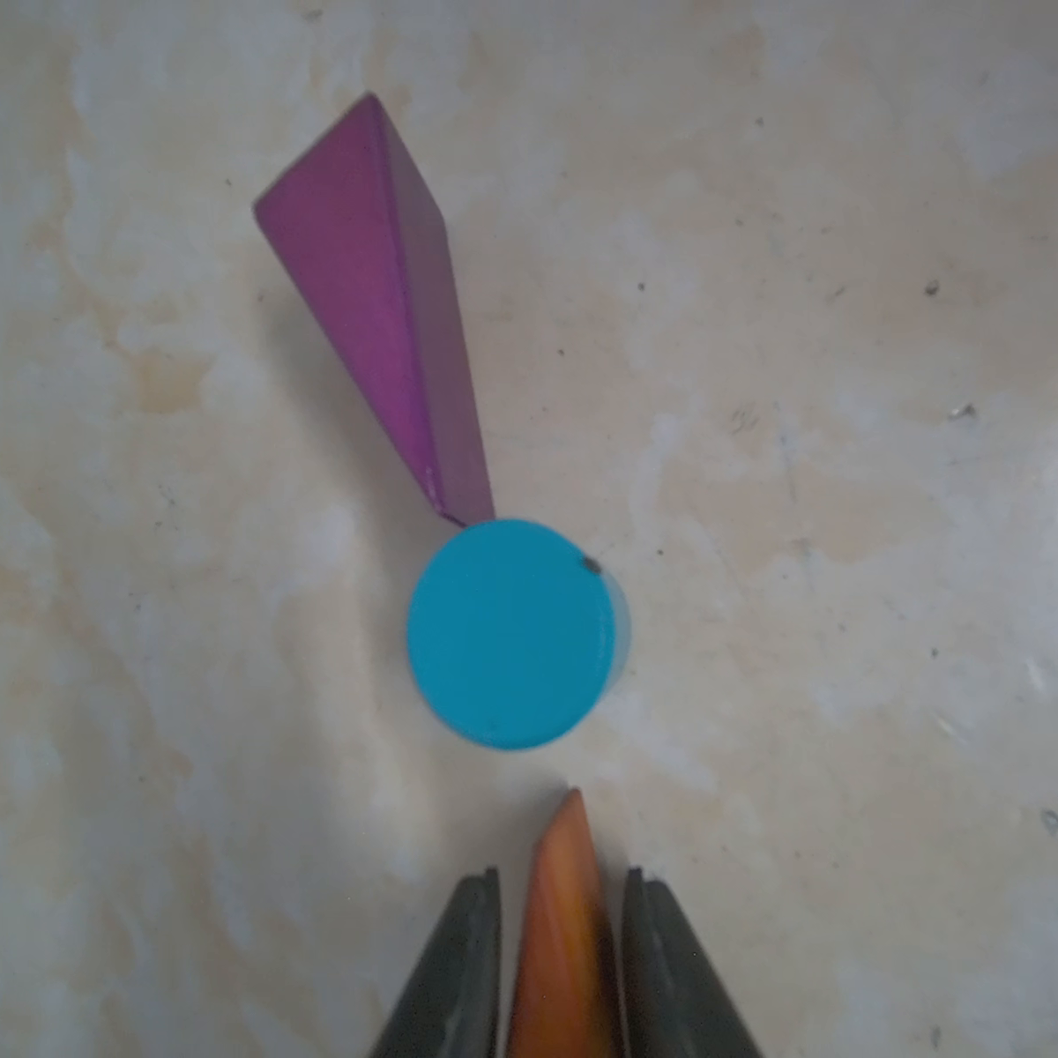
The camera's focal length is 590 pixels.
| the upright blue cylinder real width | 2.9 cm |
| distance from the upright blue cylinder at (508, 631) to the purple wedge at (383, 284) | 5.1 cm |
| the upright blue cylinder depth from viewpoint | 7.8 cm |
